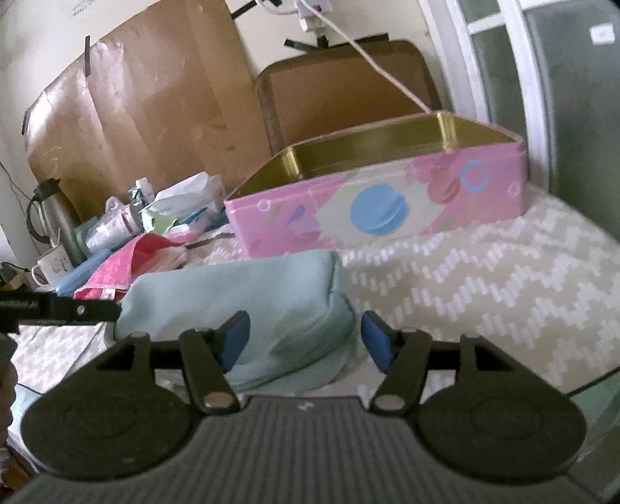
depth gap the surface at (474, 59) vs the surface at (345, 451): 0.361 m.
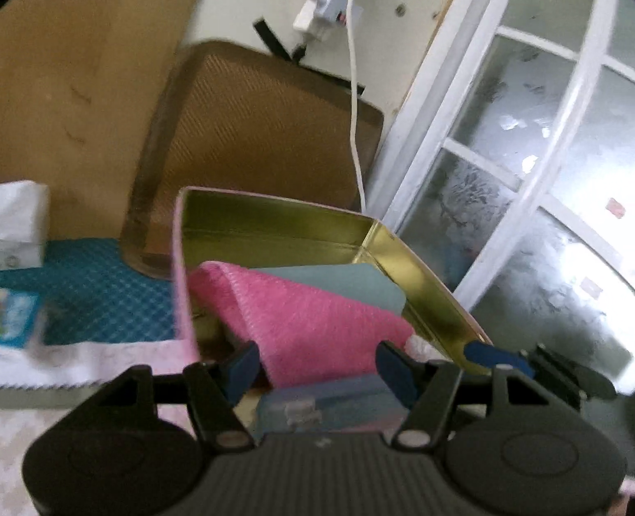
depth gap the surface at (464, 178) vs the surface at (498, 336): 0.075 m.
